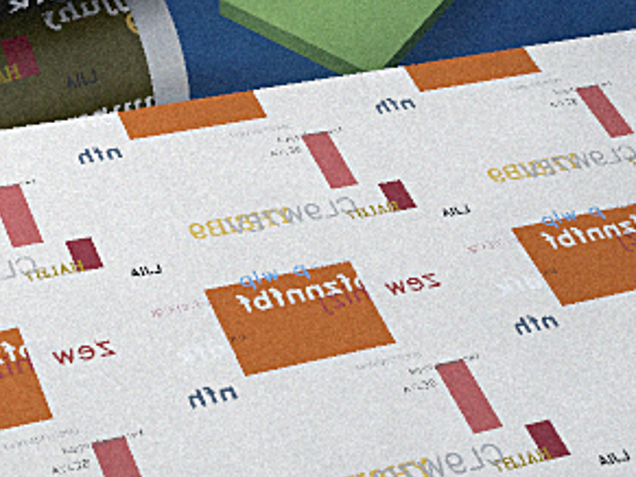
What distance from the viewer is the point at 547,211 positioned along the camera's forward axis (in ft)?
1.971

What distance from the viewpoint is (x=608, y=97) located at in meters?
0.650

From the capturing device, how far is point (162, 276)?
0.554 meters

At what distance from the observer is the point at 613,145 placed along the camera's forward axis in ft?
2.070

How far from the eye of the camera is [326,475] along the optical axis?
50.6cm
